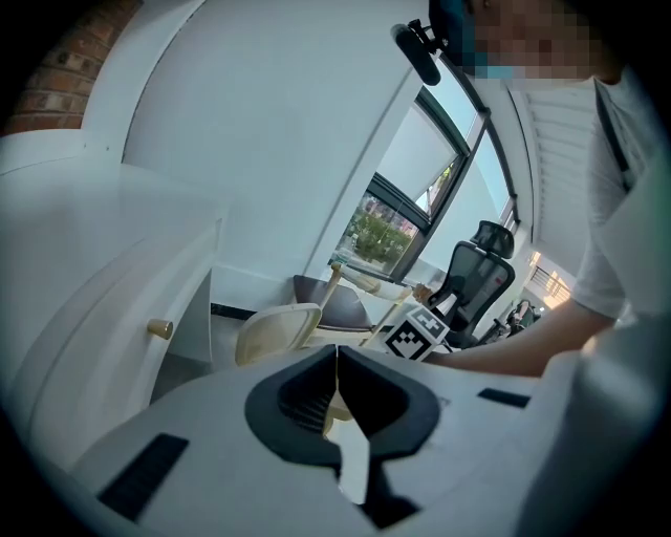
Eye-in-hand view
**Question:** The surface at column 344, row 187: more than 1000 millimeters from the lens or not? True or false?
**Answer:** False

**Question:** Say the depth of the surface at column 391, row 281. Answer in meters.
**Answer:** Approx. 1.474 meters

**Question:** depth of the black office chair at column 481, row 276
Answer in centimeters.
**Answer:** Approx. 80.0 centimeters

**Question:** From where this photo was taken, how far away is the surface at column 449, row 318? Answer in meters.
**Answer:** Approx. 0.966 meters

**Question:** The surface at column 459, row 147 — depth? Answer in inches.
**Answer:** Approx. 37.8 inches

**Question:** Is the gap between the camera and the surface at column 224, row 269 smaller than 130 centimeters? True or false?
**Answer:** True

